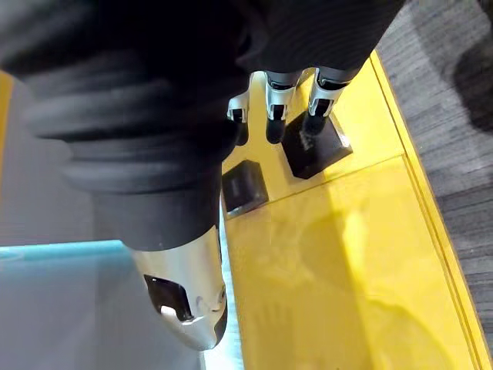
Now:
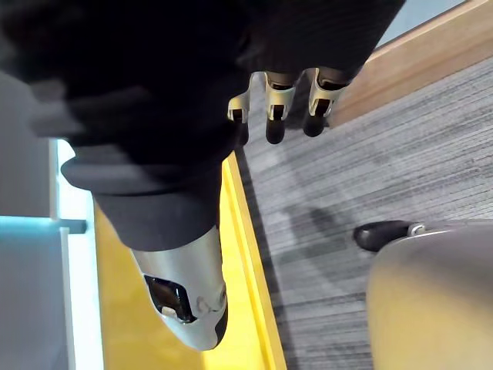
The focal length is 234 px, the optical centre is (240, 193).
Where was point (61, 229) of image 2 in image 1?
hidden
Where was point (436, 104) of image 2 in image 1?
out of view
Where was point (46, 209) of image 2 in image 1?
hidden
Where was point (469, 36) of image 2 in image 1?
out of view
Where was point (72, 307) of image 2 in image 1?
hidden
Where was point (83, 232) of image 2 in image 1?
hidden
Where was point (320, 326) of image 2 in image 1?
out of view
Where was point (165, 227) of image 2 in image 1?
on the gripper
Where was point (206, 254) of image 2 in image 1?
on the gripper
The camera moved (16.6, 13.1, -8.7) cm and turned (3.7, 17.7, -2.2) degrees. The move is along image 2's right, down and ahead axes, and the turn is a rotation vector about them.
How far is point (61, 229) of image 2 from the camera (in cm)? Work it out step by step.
Same point in image 1: hidden, so can't triangulate
Depth ~ 89.7 cm
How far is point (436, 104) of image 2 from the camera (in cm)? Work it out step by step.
Same point in image 1: out of view, so can't triangulate
Depth ~ 52.4 cm
